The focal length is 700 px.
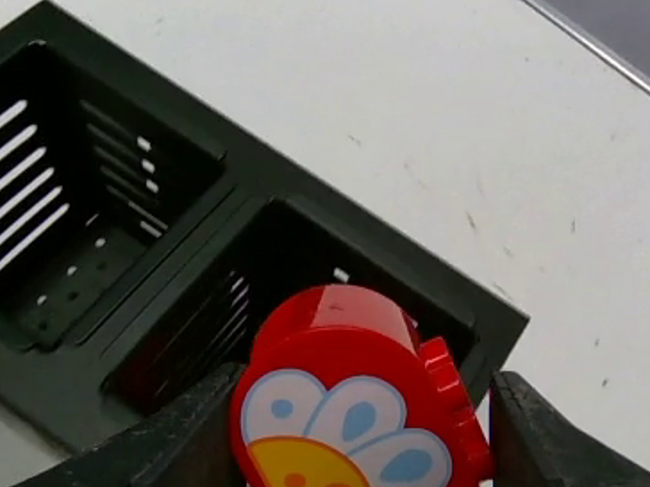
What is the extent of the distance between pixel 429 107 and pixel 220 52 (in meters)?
0.123

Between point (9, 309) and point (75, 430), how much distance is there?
0.141 metres

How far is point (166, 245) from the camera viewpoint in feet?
0.673

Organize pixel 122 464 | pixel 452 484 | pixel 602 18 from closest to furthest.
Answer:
pixel 122 464 → pixel 452 484 → pixel 602 18

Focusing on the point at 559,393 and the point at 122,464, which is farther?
the point at 559,393

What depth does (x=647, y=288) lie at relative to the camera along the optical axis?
37.2 centimetres

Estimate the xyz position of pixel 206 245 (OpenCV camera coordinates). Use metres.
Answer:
(-0.034, 0.001, 0.207)

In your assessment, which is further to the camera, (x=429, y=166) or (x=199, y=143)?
(x=429, y=166)

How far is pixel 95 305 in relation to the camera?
0.194 meters

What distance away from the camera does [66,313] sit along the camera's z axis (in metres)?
0.304

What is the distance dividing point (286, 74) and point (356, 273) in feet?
0.734

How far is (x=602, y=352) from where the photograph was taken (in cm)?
35.0

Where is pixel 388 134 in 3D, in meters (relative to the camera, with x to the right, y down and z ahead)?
(0.037, -0.061, 0.402)

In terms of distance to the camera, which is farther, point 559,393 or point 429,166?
point 429,166

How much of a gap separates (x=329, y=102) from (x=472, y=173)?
91 millimetres

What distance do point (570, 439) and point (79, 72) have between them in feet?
0.644

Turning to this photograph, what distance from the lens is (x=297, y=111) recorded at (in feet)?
1.320

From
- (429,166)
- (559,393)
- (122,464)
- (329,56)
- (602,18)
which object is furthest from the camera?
(602,18)

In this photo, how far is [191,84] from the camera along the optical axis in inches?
15.82

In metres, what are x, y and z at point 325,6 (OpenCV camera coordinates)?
(0.002, -0.144, 0.444)

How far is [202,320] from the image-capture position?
22.1 centimetres

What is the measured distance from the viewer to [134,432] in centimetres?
10.5

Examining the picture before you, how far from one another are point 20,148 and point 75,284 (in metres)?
0.073
